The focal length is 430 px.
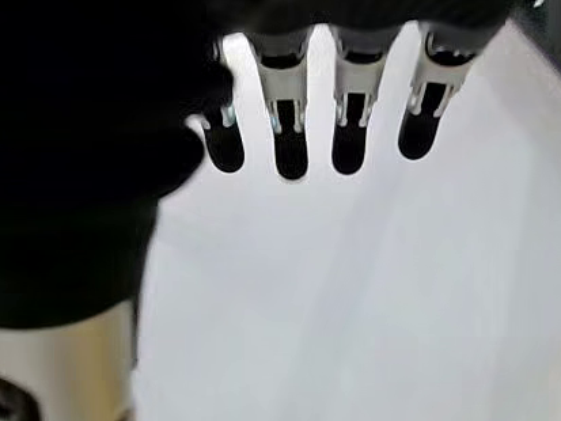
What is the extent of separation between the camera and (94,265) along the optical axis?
0.062 metres

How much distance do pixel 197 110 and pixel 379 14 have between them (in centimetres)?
3.6

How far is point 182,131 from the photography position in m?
0.065

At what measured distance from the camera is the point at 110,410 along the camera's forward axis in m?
0.084

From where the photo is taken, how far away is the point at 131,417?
0.304 ft

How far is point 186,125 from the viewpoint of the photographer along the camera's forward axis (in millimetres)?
67

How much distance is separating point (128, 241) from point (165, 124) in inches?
0.74

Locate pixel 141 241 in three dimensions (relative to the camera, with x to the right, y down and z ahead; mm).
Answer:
(-23, 5, 70)

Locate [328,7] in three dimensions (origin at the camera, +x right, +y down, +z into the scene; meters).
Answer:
(0.008, -0.033, 0.074)

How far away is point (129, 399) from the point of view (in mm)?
90

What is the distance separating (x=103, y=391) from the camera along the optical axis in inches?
2.97

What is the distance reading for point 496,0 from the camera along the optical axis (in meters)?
0.073

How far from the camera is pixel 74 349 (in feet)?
0.206

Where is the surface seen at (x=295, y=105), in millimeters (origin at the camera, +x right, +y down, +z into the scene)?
(5, -38, 160)
